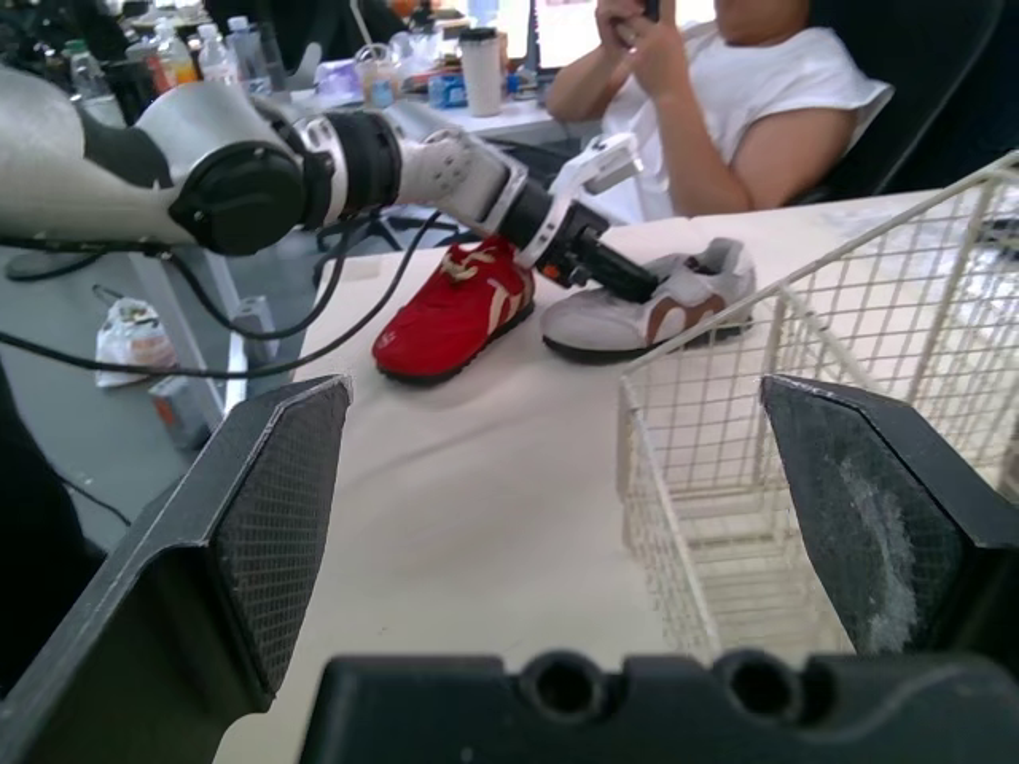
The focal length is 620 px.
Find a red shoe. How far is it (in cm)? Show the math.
Location: (475, 295)
Opposite edges: (394, 377), (513, 258)
Apparent size = √((513 − 394)² + (377 − 258)²) = 168 px
True size ≈ 13.0 cm
Distance = focal length × true size ÷ apparent size = 620 × 13.0 ÷ 168 = 48.0 cm
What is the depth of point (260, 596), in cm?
6.8
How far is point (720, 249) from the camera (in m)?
0.444
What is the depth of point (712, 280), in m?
0.436
